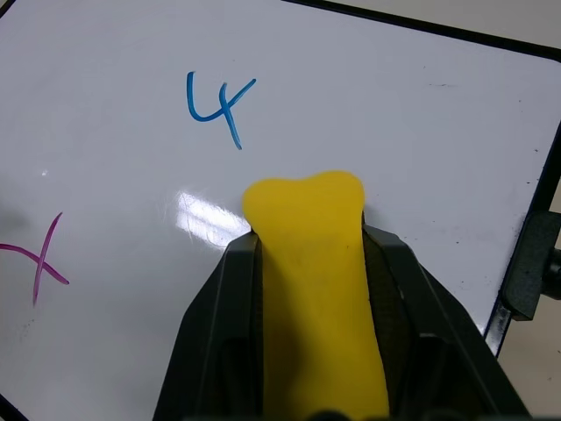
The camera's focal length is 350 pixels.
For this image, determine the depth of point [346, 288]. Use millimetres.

About 90 mm from the camera.

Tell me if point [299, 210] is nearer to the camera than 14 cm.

Yes.

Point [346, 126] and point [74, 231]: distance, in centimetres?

Around 12.2 cm.

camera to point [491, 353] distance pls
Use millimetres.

Somewhere near 61 mm.

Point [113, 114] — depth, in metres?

It's 0.163 m away.

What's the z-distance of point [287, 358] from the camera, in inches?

That's 3.5 in.

